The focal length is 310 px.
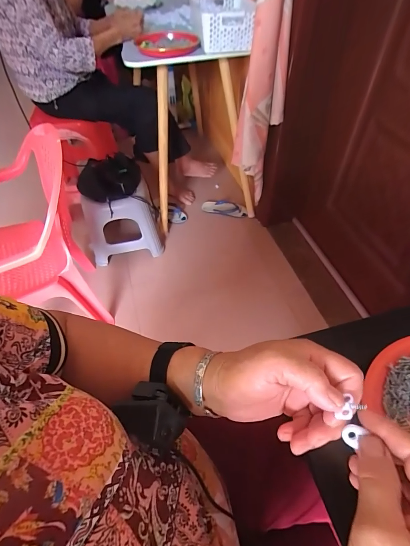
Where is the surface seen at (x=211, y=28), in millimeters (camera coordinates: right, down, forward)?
(22, -796, 1025)

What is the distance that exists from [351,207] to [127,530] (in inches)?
52.14

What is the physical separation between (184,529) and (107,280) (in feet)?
4.183

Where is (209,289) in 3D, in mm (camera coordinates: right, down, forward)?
(21, 76, 1405)

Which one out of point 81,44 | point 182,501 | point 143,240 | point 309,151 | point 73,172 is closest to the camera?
point 182,501

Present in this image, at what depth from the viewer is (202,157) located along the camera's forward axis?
2311mm

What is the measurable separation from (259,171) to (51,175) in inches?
31.92

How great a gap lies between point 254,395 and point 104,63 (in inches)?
75.19

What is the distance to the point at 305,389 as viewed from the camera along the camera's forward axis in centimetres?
21.2

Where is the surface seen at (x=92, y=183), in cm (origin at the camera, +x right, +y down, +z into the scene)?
(-44.8, -35.6, 125.8)

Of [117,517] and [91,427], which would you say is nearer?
[117,517]

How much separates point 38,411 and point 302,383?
0.173m

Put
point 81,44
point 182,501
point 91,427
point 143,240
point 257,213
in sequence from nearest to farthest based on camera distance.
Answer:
point 91,427 → point 182,501 → point 81,44 → point 143,240 → point 257,213

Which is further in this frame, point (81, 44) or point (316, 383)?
point (81, 44)

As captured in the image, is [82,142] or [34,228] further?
[82,142]

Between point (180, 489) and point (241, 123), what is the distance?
122.9cm

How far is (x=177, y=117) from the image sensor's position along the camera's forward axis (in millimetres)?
2150

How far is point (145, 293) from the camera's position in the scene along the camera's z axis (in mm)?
1421

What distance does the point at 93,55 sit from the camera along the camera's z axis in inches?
42.70

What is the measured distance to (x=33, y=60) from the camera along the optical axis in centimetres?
111.2

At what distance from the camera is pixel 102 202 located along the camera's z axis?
48.36 inches

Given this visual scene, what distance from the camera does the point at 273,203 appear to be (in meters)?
1.479

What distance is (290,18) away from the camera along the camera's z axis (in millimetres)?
925
